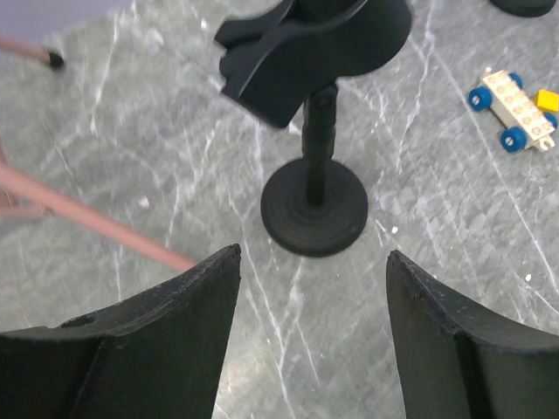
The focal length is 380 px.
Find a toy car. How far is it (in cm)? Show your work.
Position in the image: (531, 124)
Opposite edges: (481, 79), (546, 150)
Span in the image = sqrt((546 - 481)**2 + (150 - 79)**2) = 96 px
Real span ~ 11.1 cm
Distance from the camera = focal length * real span / span in the image = 380 * 11.1 / 96 = 43.9 cm
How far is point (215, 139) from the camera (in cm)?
42.0
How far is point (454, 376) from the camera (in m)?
0.070
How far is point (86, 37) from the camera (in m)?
0.465
